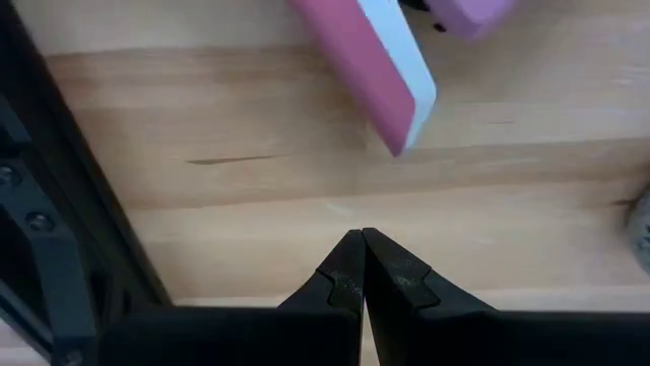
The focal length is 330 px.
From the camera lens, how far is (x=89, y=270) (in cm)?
13.4

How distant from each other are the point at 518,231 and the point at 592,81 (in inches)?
2.82

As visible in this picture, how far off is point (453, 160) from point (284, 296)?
0.122 m

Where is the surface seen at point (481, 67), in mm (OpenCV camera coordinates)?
(52, -40, 110)

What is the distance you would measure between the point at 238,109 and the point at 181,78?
0.022 meters

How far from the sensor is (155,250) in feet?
0.565

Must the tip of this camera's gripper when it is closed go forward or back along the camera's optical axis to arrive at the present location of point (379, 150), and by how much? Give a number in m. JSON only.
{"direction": "forward", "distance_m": 0.022}

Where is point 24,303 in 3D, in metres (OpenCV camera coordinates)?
(-0.127, 0.049, 0.137)

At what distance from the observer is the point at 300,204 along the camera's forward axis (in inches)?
5.90

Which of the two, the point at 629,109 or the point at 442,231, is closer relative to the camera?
the point at 629,109

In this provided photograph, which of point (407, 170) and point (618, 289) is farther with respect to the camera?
point (618, 289)

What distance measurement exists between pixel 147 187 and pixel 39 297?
6.4cm

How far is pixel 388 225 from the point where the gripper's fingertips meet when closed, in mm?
49

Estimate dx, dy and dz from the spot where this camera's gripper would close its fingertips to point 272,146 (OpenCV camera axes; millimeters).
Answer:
(-32, -35, 23)

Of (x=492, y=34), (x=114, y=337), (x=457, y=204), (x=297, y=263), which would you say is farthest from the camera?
(x=297, y=263)

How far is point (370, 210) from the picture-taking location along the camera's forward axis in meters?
0.150

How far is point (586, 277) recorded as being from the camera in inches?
6.78

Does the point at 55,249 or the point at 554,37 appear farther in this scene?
the point at 55,249

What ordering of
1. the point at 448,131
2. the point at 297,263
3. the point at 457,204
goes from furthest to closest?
the point at 297,263 → the point at 457,204 → the point at 448,131

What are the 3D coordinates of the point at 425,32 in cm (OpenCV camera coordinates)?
(3.1, -4.9, 10.3)

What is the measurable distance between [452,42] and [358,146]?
0.049m

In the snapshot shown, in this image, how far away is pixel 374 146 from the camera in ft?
0.428

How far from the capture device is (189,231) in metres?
0.163

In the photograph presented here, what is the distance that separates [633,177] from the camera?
0.440 feet

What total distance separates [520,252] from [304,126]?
0.125 metres

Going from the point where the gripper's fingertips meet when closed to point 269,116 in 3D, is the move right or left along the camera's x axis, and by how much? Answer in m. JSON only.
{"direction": "left", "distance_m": 0.032}

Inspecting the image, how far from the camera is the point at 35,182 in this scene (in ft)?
0.364
